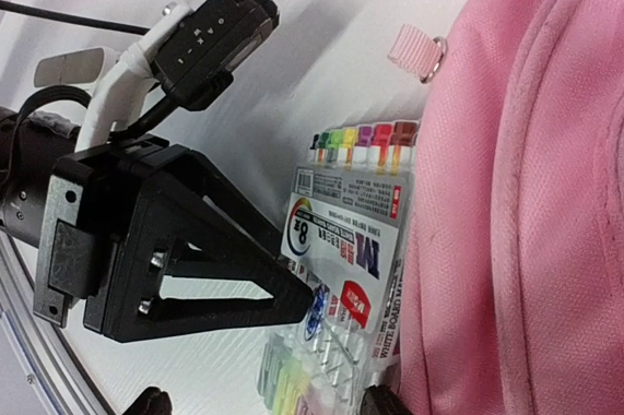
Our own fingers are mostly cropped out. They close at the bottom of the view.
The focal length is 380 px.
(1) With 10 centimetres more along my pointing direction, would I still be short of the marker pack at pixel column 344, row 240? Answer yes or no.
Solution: No.
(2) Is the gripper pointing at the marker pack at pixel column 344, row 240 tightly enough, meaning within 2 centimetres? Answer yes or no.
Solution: No.
